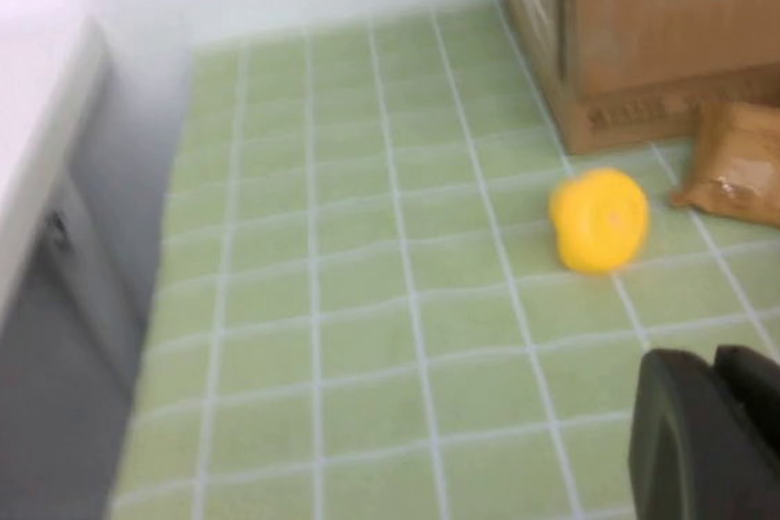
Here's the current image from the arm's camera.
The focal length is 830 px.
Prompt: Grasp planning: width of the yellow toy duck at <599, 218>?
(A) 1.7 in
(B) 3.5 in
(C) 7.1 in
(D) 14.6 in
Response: A

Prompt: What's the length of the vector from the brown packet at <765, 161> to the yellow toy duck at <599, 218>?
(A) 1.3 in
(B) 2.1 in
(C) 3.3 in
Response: C

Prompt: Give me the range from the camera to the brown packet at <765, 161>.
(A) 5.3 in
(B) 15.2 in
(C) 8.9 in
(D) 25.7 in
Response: B

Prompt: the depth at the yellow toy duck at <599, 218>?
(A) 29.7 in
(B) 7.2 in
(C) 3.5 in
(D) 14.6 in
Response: D

